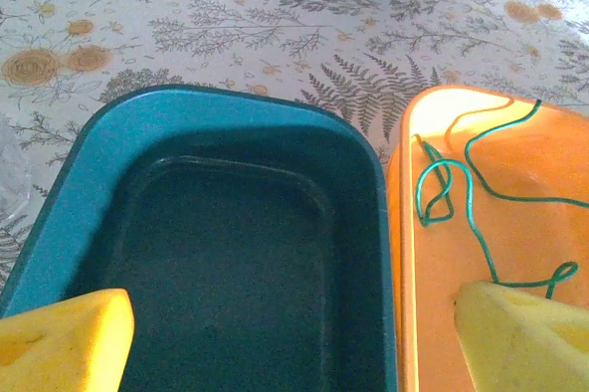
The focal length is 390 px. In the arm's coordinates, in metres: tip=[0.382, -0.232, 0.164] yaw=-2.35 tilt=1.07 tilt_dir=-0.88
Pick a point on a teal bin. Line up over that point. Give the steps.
Teal bin: at (85, 153)
Spot straight below the gripper: (247, 374)
Error right in the image ≈ -0.091 m
Error up in the image ≈ 0.092 m
Image right, in the arm's axes = (cos(yaw), sin(yaw)) = (cos(-2.35), sin(-2.35)) = (-0.703, -0.711)
Image up, in the arm's axes = (-sin(yaw), cos(yaw)) = (0.711, -0.703)
Move = error right * image right + error up * image up = -0.091 * (-0.703, -0.711) + 0.092 * (0.711, -0.703) = (0.129, 0.000) m
Target = tip + move = (0.382, -0.232) + (0.129, 0.000) = (0.511, -0.232) m
Distance to move = sqrt(0.129^2 + 0.000^2) = 0.129 m
Lined up already (within 0.02 m)? 0.129 >= 0.02, so no
